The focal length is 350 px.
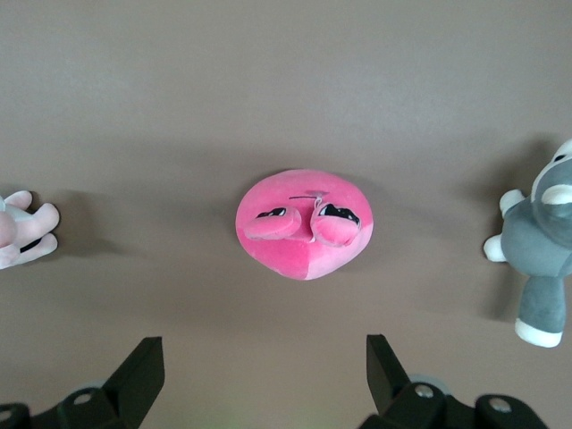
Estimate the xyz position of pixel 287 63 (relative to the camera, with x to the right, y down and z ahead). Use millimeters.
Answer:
(-1, -222, 504)

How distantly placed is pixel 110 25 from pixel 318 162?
376 mm

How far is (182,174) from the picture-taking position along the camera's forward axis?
56.1cm

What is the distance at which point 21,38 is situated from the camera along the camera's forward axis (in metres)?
0.535

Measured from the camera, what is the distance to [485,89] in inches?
19.02

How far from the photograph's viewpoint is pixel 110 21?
0.515m

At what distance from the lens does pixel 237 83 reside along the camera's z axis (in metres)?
0.518

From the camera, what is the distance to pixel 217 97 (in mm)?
526

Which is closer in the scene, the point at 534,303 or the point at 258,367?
the point at 534,303

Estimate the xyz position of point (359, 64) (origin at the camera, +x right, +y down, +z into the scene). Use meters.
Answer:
(0.103, -0.217, 0.494)

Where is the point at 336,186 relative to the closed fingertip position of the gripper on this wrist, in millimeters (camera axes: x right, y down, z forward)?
(72, -97, 276)

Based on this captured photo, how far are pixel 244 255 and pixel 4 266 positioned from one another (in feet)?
1.115

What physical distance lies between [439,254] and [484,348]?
7.41 inches

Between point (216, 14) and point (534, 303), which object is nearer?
point (534, 303)

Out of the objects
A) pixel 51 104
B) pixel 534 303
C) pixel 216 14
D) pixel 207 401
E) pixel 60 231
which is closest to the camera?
pixel 534 303

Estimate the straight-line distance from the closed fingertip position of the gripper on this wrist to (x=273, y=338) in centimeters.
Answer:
48.0

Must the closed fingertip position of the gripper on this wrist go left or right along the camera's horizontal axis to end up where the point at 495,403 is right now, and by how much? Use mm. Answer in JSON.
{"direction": "right", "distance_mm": 69}

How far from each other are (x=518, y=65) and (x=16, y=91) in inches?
30.06

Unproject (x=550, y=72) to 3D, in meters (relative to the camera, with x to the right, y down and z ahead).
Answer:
(0.359, -0.196, 0.469)

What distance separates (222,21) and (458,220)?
0.461 meters

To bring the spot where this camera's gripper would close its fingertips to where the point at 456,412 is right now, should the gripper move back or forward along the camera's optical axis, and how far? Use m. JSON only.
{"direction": "back", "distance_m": 0.063}

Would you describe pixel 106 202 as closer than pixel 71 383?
Yes

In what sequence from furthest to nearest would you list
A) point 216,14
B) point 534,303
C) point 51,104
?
point 51,104
point 216,14
point 534,303

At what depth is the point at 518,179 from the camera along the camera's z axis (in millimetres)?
507

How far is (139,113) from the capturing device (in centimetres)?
54.4

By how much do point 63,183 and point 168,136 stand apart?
21.0cm

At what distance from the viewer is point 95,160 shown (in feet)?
1.873
